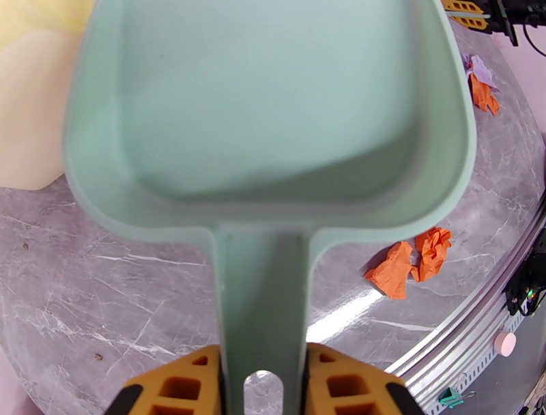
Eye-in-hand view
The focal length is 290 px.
camera to the dustpan at x=273, y=102 longer than camera to the surface at x=364, y=355?
A: No
B: Yes
-> A
camera to the surface at x=233, y=74 longer than camera to the surface at x=40, y=186?
A: No
B: Yes
-> A
camera to the surface at x=274, y=9 longer than camera to the surface at x=247, y=307?
A: No
B: Yes
-> B
camera to the surface at x=179, y=75 longer than camera to the surface at x=80, y=57?
A: Yes
B: No
-> A
What's the straight distance from the dustpan at x=273, y=102 over to the surface at x=233, y=74?
A: 0.7 inches
B: 1.6 inches
-> A
